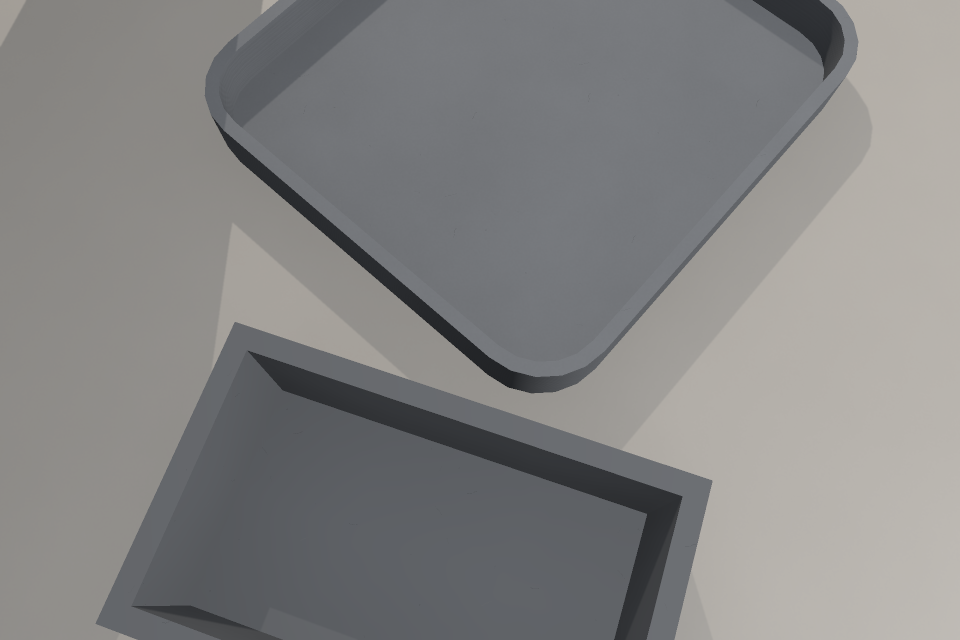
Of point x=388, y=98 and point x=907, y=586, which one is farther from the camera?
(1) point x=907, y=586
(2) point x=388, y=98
2
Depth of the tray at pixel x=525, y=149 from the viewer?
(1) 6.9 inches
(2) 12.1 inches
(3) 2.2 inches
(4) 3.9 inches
2
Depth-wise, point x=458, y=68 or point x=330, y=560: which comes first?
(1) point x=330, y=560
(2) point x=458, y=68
1
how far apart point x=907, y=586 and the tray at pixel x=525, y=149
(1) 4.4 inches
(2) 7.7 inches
2
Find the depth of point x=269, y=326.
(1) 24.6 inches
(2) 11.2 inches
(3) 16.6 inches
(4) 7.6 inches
2
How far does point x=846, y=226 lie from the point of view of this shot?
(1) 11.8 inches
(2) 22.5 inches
1
